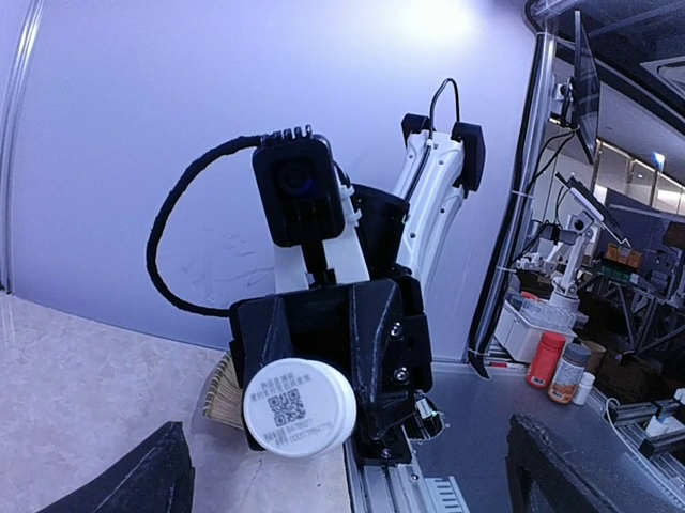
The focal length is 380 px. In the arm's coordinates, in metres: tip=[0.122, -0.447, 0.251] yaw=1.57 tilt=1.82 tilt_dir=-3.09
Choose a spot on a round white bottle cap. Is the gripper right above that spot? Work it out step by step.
Round white bottle cap: at (298, 401)
Spot straight below the gripper: (348, 443)
Error right in the picture: about -0.015 m
Error up in the picture: about -0.006 m, after correcting for the viewing angle (in raw pixels, the point is above the landing spot)
Picture right, in the arm's axes = (cos(yaw), sin(yaw)) = (cos(1.57), sin(1.57)) = (0.001, 1.000)
Picture up, in the arm's axes = (-sin(yaw), cos(yaw)) = (-1.000, 0.001)
Move = error right * picture right + error up * picture up = -0.015 * (0.001, 1.000) + (-0.006) * (-1.000, 0.001) = (0.006, -0.015) m
Goal = tip + move = (0.122, -0.447) + (0.006, -0.015) = (0.128, -0.462) m
Length of the move = sqrt(0.006^2 + (-0.015)^2) = 0.016 m
Lined up (within 0.02 m)? 0.016 < 0.02, so yes
